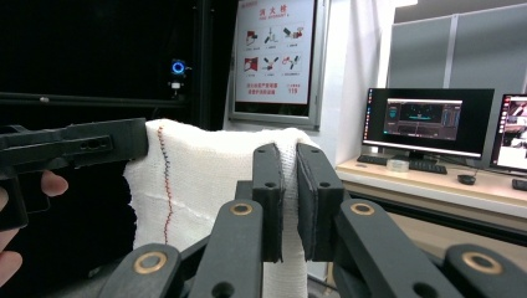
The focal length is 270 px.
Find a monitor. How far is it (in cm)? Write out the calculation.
Position in the image: (421, 121)
Edges: (426, 153), (428, 88)
Apparent size = sqrt((428 - 426)**2 + (153 - 88)**2) = 65 px
Physical size ~ 35.6 cm
Depth = focal length * physical size / apparent size = 270 * 35.6 / 65 = 147.9 cm
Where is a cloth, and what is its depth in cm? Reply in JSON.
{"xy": [194, 164], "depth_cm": 15.5}
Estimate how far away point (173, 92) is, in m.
1.49
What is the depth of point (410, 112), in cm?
153.2
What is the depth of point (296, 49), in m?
1.45
